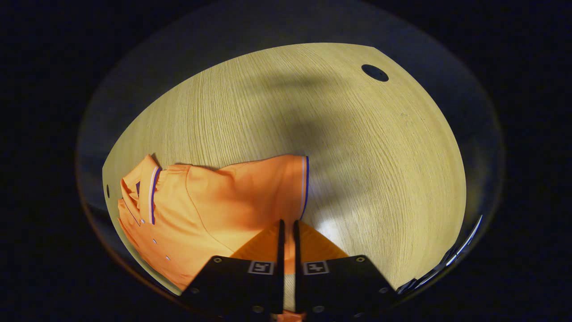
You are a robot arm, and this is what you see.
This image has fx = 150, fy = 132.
measured depth of the wooden table seen at (357, 147) (centimeters): 15
Euclidean point (338, 168)–the wooden table seen at (357, 147) (centimeters): 4
less depth (point (242, 85) vs point (338, 168)): point (338, 168)
distance camera to point (348, 237) (centimeters): 13
measured depth of point (320, 248) (centimeters): 9
